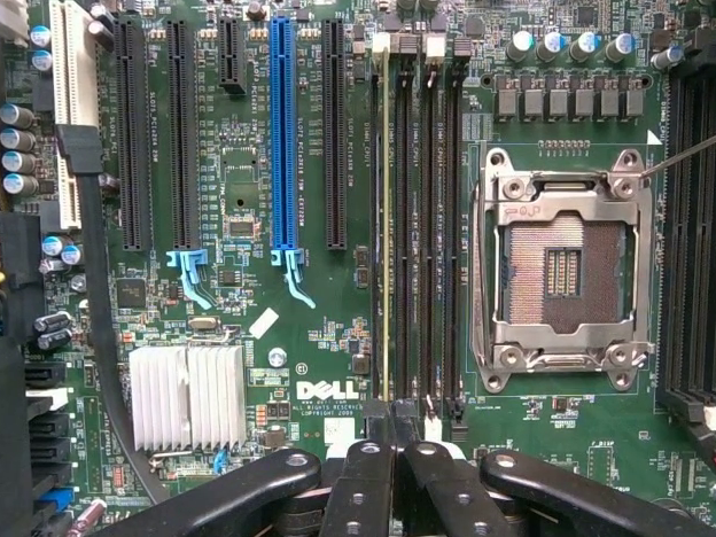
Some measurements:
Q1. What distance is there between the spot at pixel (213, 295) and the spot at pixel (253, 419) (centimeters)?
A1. about 5.7 cm

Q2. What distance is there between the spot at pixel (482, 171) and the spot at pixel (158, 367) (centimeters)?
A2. about 15.5 cm

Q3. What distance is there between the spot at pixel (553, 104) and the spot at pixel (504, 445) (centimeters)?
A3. about 14.8 cm

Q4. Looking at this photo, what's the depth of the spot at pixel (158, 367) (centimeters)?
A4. about 18.7 cm

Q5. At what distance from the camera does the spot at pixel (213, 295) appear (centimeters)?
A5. about 19.5 cm

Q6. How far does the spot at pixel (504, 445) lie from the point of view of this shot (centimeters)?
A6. about 20.0 cm

